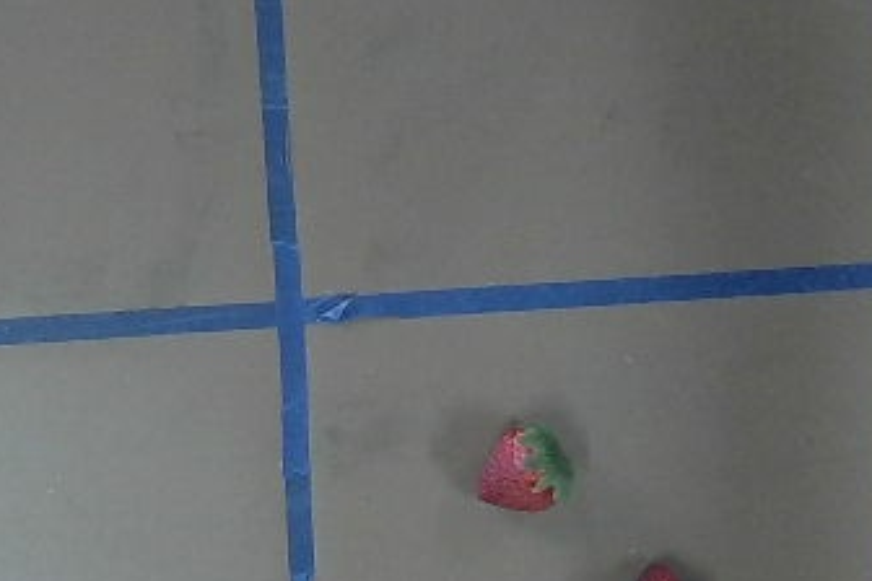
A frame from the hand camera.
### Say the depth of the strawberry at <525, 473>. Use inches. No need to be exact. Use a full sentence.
The distance from the camera to the strawberry at <525, 473> is 17 inches.

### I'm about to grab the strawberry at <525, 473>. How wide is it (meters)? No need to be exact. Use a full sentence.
The estimated width of the strawberry at <525, 473> is 0.03 meters.

